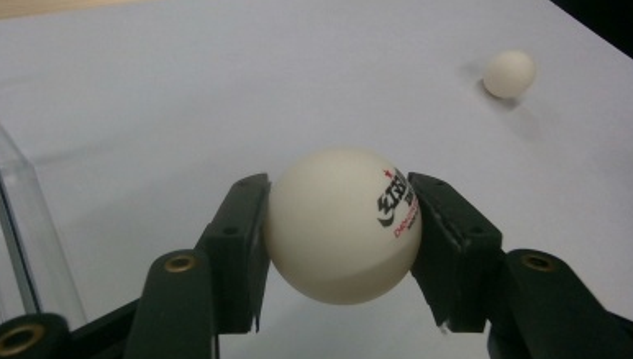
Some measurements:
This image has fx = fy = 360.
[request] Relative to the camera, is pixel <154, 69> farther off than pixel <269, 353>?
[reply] yes
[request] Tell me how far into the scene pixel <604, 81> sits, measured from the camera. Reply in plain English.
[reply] I'd say 390 mm.
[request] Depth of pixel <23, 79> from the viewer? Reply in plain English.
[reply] About 205 mm from the camera.
